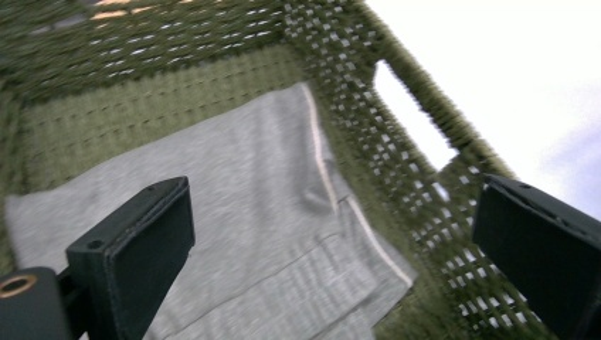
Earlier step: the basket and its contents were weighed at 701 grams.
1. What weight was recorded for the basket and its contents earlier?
701 grams
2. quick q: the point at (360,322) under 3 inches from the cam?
Nope
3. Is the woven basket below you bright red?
No, the woven basket is green, not red.
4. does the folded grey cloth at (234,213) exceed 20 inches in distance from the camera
Nope
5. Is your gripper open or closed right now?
It is open.
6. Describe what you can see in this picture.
A grey piece of fabric with a pale edge strip lies inside a green woven basket, with your dark gripper fingers at the left and right edges and a white surface beyond the basket.
